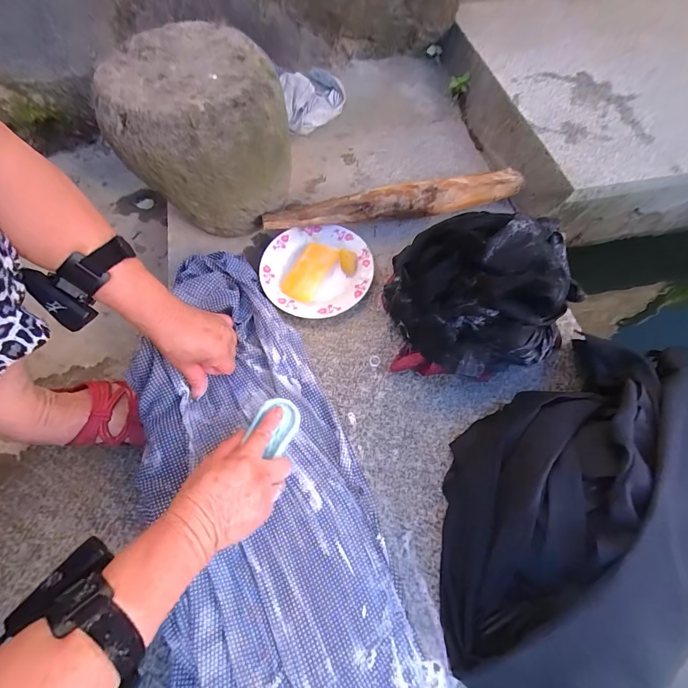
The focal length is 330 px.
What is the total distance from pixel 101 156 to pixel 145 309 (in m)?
0.638

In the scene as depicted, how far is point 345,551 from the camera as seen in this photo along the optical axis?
37.2cm

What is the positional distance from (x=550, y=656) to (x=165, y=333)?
0.480 meters

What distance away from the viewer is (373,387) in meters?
0.450

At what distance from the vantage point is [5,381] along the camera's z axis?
0.365 meters

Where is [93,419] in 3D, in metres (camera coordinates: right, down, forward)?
(-0.345, 0.104, 0.449)

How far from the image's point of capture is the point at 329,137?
63.9 cm

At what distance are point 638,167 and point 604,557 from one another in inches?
23.08

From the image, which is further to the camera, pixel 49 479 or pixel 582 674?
pixel 49 479

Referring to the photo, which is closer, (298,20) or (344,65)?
(298,20)

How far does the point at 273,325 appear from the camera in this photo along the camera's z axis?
0.452 m

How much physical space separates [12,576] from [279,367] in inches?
17.73

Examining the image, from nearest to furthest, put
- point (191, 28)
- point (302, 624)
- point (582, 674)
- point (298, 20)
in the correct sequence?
point (582, 674)
point (302, 624)
point (191, 28)
point (298, 20)

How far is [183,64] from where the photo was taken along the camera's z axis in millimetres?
390

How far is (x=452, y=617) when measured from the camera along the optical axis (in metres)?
0.329

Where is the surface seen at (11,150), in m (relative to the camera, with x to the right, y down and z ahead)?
(-0.279, -0.162, 0.273)

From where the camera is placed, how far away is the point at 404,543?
37.6 cm

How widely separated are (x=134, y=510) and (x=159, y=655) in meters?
0.172

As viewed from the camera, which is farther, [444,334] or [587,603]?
[444,334]

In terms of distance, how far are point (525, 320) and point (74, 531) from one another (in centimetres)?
64.4

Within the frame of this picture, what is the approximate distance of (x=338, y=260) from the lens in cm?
51.7

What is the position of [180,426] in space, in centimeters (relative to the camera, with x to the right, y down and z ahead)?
(-20.6, 10.4, 41.2)

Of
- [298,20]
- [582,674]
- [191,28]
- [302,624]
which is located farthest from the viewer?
[298,20]
